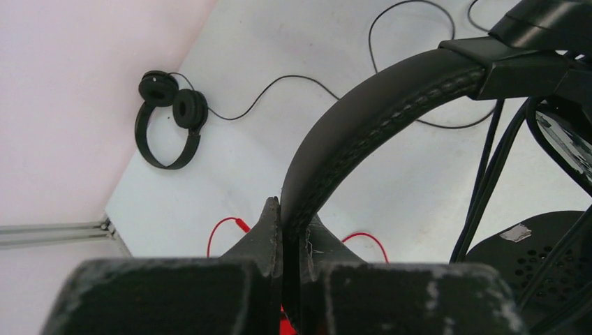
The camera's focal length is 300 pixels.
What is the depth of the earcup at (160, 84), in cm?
58.2
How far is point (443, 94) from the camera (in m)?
0.08
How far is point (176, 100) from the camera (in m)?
0.53
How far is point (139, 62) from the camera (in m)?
0.55
